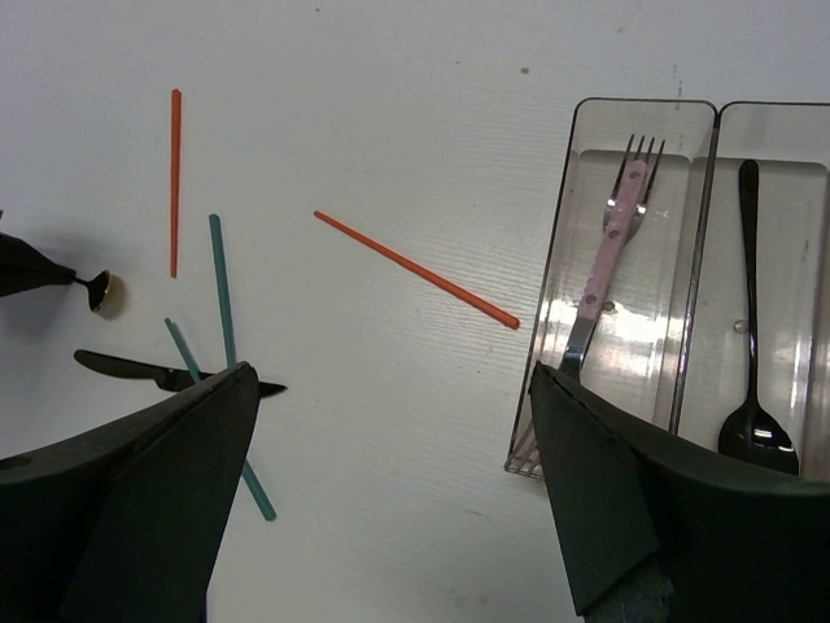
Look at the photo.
Operator: With respect to the TCP, which is closer, the black spoon @ (754, 438) or the teal chopstick @ (177, 334)?
Robot: the black spoon
Operator: Please report the left/right offset of the red chopstick @ (424, 273) from the gripper. Answer in millimeters. A rough figure will do. Write numbers in words.
Robot: right twelve millimetres
Operator: Operator question: is the dark knife on the right of the gripper?
Robot: no
Operator: How far forward until the jaws are level with the dark knife (millimeters)? A rough figure will do. Write numbers in words.
Robot: one hundred forty-four millimetres
Operator: what's the forward distance to the red chopstick @ (424, 273) from the fingertips along the gripper's axis
Answer in millimeters. A rough figure will do. Write numbers in words.
Robot: one hundred eighty-one millimetres
